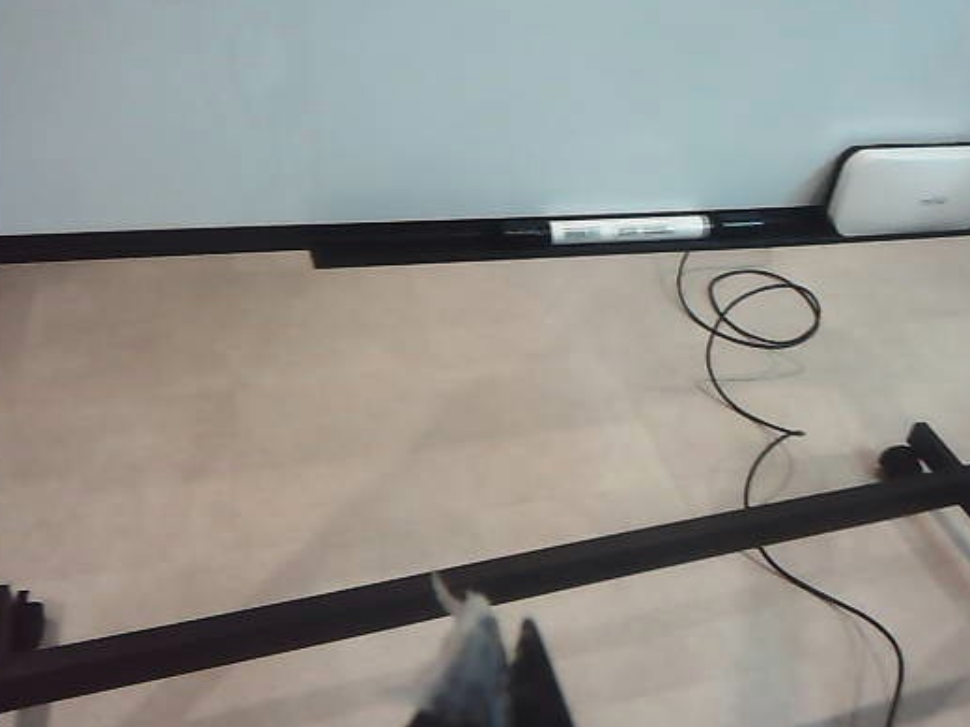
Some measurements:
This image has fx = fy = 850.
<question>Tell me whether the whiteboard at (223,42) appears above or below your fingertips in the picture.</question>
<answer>In the picture, the whiteboard at (223,42) is above the fingertips.</answer>
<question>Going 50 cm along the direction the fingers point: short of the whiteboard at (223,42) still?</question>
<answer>No.</answer>
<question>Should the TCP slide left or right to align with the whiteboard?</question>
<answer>I'd say left.</answer>
